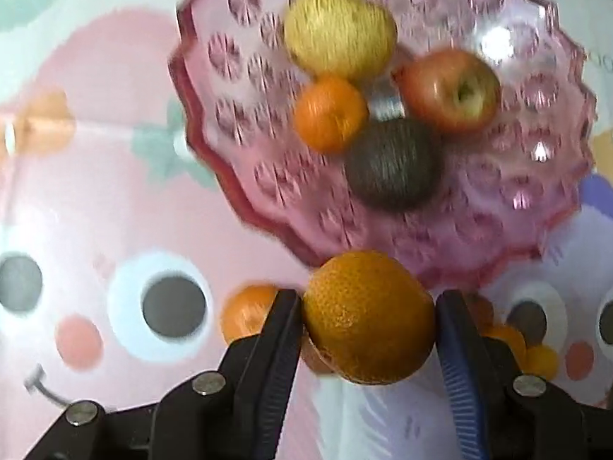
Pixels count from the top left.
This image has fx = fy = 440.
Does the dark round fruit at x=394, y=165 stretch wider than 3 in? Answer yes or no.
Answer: no
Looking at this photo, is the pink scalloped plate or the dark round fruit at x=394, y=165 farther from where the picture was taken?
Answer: the pink scalloped plate
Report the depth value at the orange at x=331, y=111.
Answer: 9.7 in
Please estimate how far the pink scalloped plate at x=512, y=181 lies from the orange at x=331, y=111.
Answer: 5.0 in
